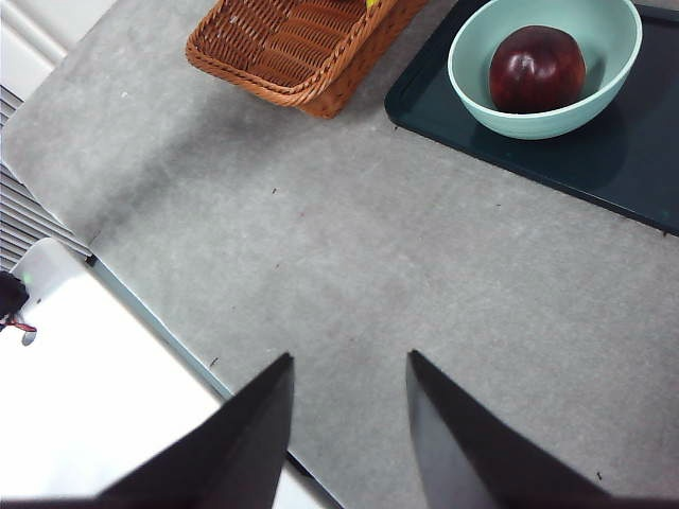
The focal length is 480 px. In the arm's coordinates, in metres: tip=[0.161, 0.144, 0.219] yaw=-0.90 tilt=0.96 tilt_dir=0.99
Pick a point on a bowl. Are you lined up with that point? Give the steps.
Bowl: at (468, 75)
Going straight down, the gripper lands at: (484, 460)
Gap right in the image ~ 0.030 m, ignoring height (the point only appears left of the landing spot because of the viewpoint)
Gap up in the image ~ 0.256 m
Image right, in the arm's axes = (cos(yaw), sin(yaw)) = (cos(-0.90), sin(-0.90)) = (0.622, -0.783)
Image up, in the arm's axes = (-sin(yaw), cos(yaw)) = (0.783, 0.622)
Move = gap right * image right + gap up * image up = 0.030 * (0.622, -0.783) + 0.256 * (0.783, 0.622) = (0.219, 0.136) m
Goal = tip + move = (0.161, 0.144) + (0.219, 0.136) = (0.380, 0.280) m
Length of the move = sqrt(0.219**2 + 0.136**2) = 0.258 m
Lined up (within 0.02 m)? 0.258 >= 0.02, so no
